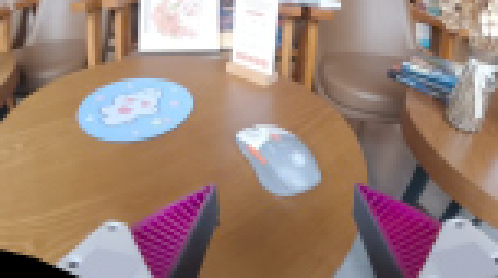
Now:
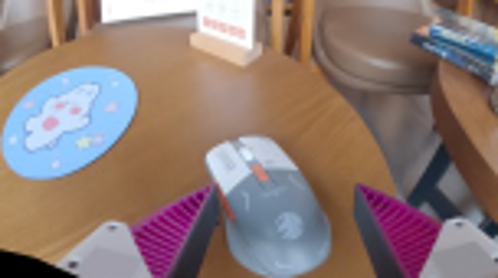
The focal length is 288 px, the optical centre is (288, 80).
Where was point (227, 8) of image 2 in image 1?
[255, 45]
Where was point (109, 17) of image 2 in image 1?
[145, 48]
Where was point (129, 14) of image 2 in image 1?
[162, 47]
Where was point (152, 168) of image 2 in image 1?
[210, 136]
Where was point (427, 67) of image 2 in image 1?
[406, 99]
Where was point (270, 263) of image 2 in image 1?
[286, 177]
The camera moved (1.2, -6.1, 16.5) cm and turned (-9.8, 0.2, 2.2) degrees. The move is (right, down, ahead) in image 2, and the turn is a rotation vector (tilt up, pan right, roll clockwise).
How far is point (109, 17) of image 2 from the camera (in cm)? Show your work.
Match in image 1: (145, 48)
Lens distortion: too large to triangulate
Depth ≈ 67.7 cm
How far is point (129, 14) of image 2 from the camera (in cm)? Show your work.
Match in image 1: (162, 47)
Lens distortion: too large to triangulate
Depth ≈ 70.9 cm
